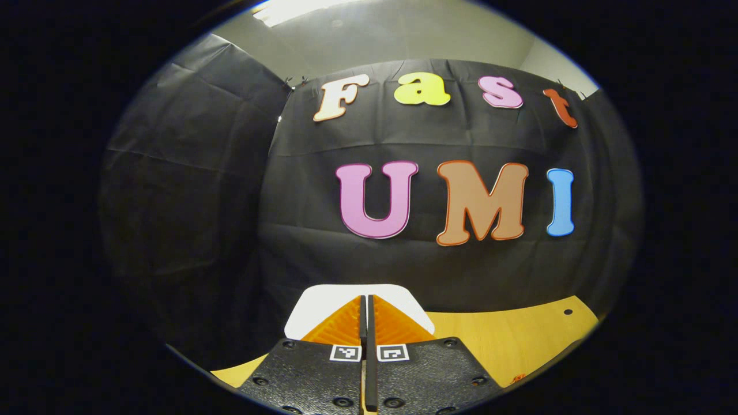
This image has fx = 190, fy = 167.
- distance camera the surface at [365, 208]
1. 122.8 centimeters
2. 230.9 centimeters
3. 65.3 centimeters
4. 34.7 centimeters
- 3. 65.3 centimeters
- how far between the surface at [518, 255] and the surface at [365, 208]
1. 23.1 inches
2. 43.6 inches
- 1. 23.1 inches
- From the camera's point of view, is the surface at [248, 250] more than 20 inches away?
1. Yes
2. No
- 1. Yes
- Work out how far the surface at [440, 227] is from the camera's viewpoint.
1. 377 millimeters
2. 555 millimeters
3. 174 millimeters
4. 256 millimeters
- 2. 555 millimeters
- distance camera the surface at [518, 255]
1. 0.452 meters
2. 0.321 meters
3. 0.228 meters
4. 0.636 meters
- 1. 0.452 meters
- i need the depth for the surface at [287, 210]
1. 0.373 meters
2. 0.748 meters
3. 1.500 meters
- 2. 0.748 meters
